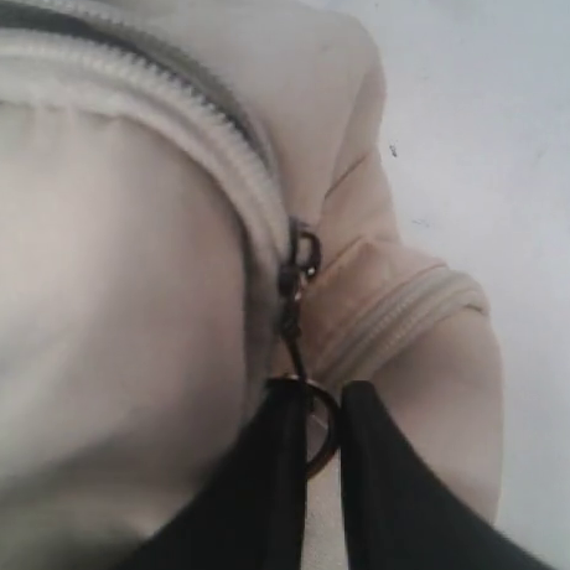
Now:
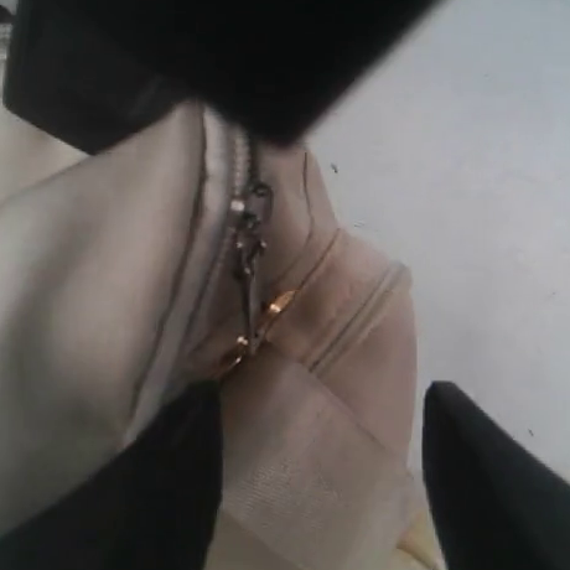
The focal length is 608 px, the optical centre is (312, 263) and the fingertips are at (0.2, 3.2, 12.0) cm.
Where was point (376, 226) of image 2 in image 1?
[439, 224]
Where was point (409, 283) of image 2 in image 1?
[484, 307]
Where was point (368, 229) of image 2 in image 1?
[430, 228]
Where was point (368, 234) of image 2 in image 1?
[431, 240]
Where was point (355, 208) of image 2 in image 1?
[414, 202]
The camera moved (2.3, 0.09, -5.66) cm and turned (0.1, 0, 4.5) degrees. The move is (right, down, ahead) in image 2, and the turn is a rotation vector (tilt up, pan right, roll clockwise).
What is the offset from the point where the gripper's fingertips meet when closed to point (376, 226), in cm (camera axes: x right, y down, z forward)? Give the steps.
Match in image 1: (439, 224)
Lens distortion: small
Corrected for the turn = (439, 224) rotated by (-0.1, 0, -4.5) degrees = (436, 215)
Disparity in x = 436 - 376 = 60 px
Pixels from centre = 436 - 312 = 124 px
Depth = (focal length * move right - pixels from centre * move ahead) / disparity = (608 * 2.3 - 124 * (-5.66)) / 60 = (1398.4 - (-701.84)) / 60 = 2100.24 / 60 = 35.0 cm
Right of the camera = (x - centre x) * depth / focal length = (376 - 312) * 35.0 / 608 = 3.7 cm
Down from the camera = (y - centre y) * depth / focal length = (226 - 263) * 35.0 / 608 = -2.1 cm
Offset = (right, down, depth) - fingertips = (3.7, -2.1, 35.0) - (0.2, 3.2, 12.0) = (3.5, -5.3, 23.0) cm
Between the fingers? no
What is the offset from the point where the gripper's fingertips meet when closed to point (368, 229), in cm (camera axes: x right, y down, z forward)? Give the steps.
Match in image 1: (430, 228)
Lens distortion: small
Corrected for the turn = (430, 228) rotated by (-0.1, 0, -4.5) degrees = (427, 220)
Disparity in x = 427 - 368 = 59 px
Pixels from centre = 427 - 312 = 115 px
Depth = (focal length * move right - pixels from centre * move ahead) / disparity = (608 * 2.3 - 115 * (-5.66)) / 59 = (1398.4 - (-650.9)) / 59 = 2049.3 / 59 = 34.7 cm
Right of the camera = (x - centre x) * depth / focal length = (368 - 312) * 34.7 / 608 = 3.2 cm
Down from the camera = (y - centre y) * depth / focal length = (229 - 263) * 34.7 / 608 = -1.9 cm
Offset = (right, down, depth) - fingertips = (3.2, -1.9, 34.7) - (0.2, 3.2, 12.0) = (3.0, -5.1, 22.7) cm
Between the fingers? no
